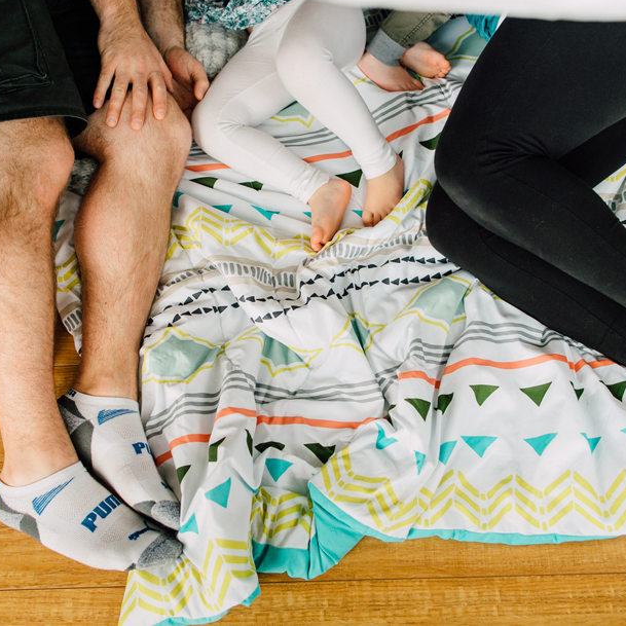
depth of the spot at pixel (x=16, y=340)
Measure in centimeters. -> 97.3 cm
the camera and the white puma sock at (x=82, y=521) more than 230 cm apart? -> no
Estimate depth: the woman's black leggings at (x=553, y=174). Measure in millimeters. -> 861 mm
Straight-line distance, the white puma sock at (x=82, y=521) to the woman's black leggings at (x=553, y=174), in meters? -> 0.763 m
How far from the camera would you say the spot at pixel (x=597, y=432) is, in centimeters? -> 102.3 cm
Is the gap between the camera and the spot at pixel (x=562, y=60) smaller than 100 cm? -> yes
